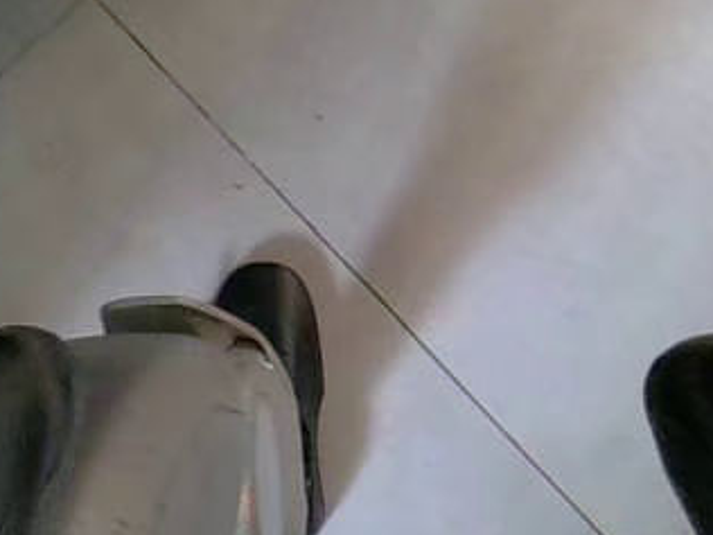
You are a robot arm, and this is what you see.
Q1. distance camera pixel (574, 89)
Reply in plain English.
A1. In this image, the depth of pixel (574, 89) is roughly 63.7 cm.

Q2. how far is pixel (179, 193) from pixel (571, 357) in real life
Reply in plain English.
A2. As the crow flies, pixel (571, 357) to pixel (179, 193) is 29.4 cm.

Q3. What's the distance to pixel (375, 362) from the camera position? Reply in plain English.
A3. From the viewpoint of this photo, pixel (375, 362) is 63.0 cm away.

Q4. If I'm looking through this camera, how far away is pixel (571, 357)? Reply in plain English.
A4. Relative to the camera, pixel (571, 357) sits at a depth of 64.1 cm.

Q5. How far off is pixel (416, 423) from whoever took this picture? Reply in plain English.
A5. The distance from the camera to pixel (416, 423) is 63.3 cm.

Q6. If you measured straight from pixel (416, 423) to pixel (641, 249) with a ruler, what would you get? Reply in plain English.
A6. The Euclidean distance from pixel (416, 423) to pixel (641, 249) measures 19.7 cm.

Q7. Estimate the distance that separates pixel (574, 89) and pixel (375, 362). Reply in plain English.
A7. Measured point to point, pixel (574, 89) and pixel (375, 362) are 23.2 cm apart.

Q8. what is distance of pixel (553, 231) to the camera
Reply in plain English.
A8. Along the camera's viewing axis, pixel (553, 231) is 63.8 cm out.

